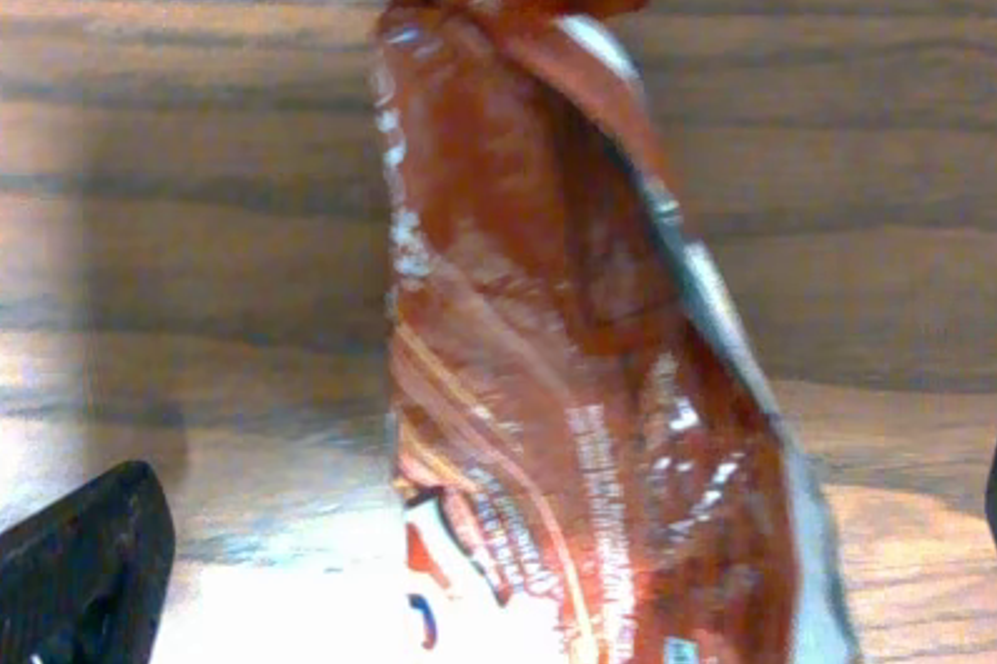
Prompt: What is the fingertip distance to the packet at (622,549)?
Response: 0.009m

